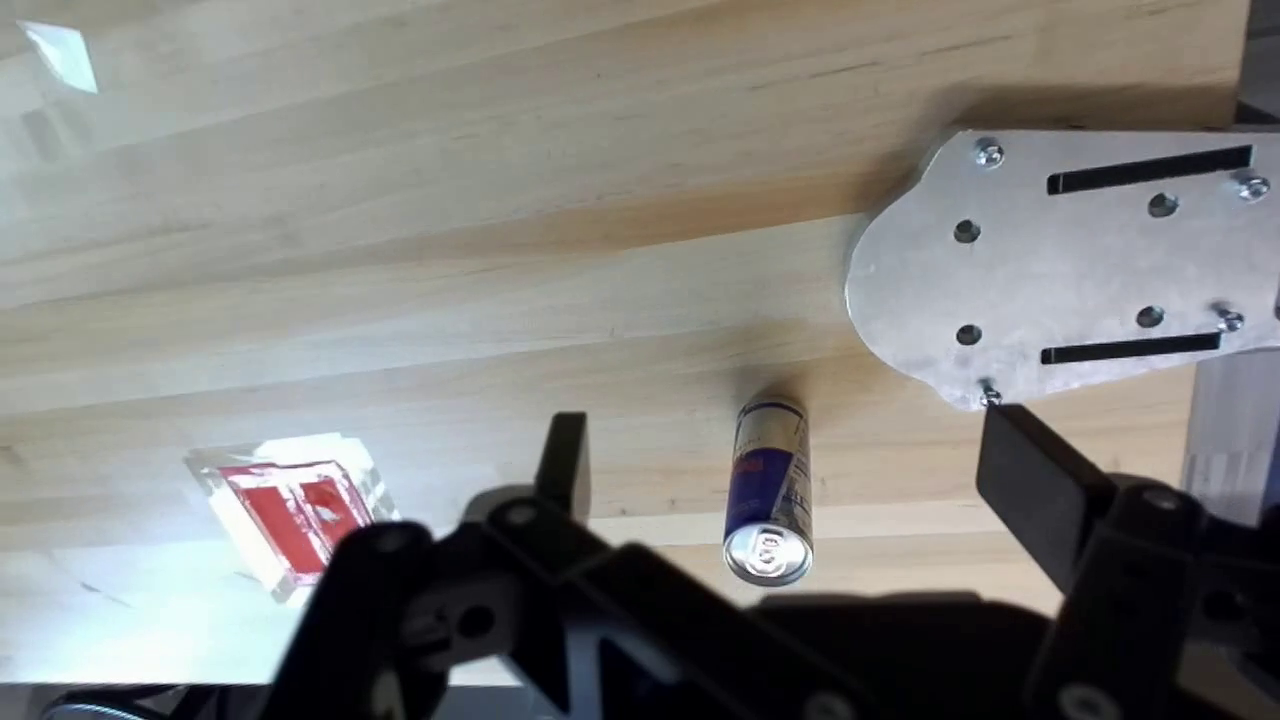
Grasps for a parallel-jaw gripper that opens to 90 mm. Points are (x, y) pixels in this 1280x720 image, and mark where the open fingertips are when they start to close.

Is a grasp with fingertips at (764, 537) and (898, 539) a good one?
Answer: No

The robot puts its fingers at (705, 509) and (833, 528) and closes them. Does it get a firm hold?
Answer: Yes

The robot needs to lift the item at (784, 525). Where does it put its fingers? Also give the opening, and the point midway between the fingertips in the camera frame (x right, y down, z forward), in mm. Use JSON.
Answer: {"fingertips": [[710, 514], [828, 523]], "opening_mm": 72, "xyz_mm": [76, 104, 453]}

